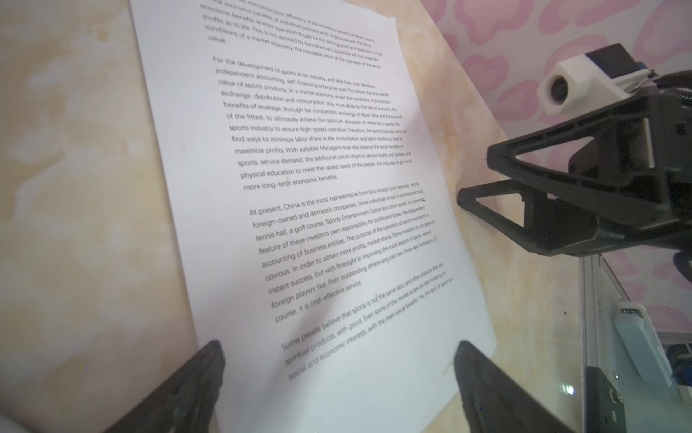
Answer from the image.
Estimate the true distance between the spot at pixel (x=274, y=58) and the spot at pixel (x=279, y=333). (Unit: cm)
15.1cm
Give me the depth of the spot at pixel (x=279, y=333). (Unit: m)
0.116m
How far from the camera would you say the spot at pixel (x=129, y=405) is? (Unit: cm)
8.5cm
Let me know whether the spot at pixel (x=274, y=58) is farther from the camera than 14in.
no
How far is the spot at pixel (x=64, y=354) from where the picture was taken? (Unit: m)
0.080m
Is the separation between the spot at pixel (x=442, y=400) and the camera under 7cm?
no
